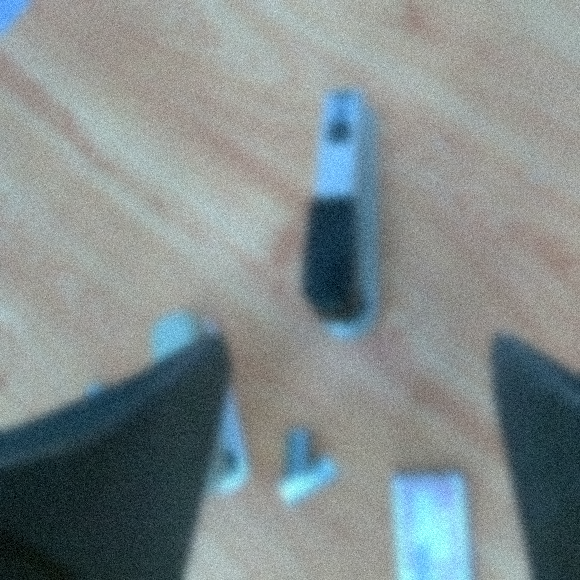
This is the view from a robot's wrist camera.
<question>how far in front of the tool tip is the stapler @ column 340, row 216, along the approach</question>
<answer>Approximately 4.9 inches</answer>
